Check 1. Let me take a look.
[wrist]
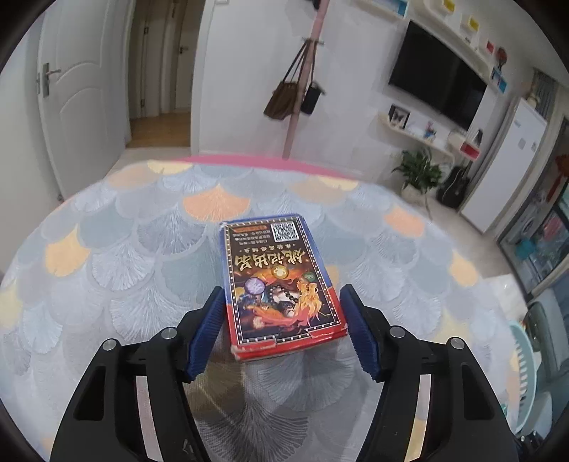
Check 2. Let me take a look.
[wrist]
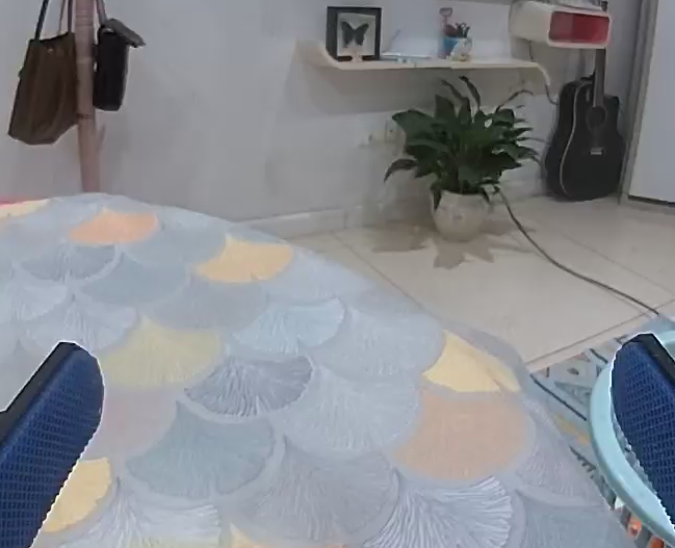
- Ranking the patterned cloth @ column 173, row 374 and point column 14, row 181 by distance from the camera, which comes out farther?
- Point column 14, row 181.
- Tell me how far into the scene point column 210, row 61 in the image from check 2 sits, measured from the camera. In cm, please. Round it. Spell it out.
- One hundred seventy-eight centimetres.
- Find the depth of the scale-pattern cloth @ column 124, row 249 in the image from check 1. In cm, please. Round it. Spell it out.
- Fourteen centimetres.
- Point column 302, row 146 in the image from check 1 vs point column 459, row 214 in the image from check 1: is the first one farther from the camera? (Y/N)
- N.
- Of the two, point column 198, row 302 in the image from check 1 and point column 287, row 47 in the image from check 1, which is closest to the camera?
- Point column 198, row 302 in the image from check 1.
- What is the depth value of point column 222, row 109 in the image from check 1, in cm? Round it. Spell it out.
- One hundred thirty-four centimetres.
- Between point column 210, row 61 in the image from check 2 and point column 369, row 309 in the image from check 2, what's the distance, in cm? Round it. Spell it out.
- One hundred sixty-four centimetres.
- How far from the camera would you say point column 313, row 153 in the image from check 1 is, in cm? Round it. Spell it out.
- One hundred sixty-seven centimetres.
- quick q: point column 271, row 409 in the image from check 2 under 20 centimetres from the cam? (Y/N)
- N.
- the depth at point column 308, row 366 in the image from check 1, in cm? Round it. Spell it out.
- Twelve centimetres.
